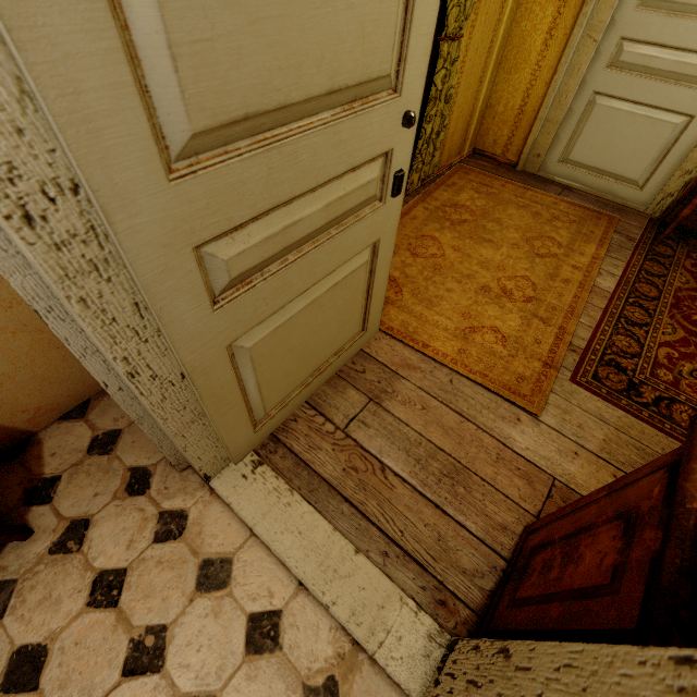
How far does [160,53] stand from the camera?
22.9 inches

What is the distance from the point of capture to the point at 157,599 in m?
1.30

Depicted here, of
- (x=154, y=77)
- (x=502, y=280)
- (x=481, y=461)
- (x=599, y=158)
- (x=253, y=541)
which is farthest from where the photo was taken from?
(x=599, y=158)

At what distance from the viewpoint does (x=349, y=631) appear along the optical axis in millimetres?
1254

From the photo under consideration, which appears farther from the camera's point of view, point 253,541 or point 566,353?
point 566,353

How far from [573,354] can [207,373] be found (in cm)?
215

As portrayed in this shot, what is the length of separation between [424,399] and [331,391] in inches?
20.1

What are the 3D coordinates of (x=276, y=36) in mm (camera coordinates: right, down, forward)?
(-147, -634, 708)

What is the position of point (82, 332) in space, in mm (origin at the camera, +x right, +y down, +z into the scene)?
(-683, -41, 895)

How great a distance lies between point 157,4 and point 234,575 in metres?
1.65

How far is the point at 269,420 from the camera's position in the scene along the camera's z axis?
163cm

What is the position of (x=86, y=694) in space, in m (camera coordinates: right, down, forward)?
(-0.86, 1.13, 1.14)

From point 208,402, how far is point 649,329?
2786mm

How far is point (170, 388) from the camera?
3.44ft

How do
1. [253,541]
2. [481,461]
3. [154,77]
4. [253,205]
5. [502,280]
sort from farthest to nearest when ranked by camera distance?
[502,280] → [481,461] → [253,541] → [253,205] → [154,77]

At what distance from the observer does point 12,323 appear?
4.48 feet

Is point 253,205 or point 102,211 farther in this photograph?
point 253,205

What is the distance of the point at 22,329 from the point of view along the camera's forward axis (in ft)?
4.60

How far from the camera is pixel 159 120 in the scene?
25.3 inches

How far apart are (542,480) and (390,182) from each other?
60.0 inches

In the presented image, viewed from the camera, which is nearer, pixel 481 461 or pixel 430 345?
pixel 481 461

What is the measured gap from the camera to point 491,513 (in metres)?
1.56

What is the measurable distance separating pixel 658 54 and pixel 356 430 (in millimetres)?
3847
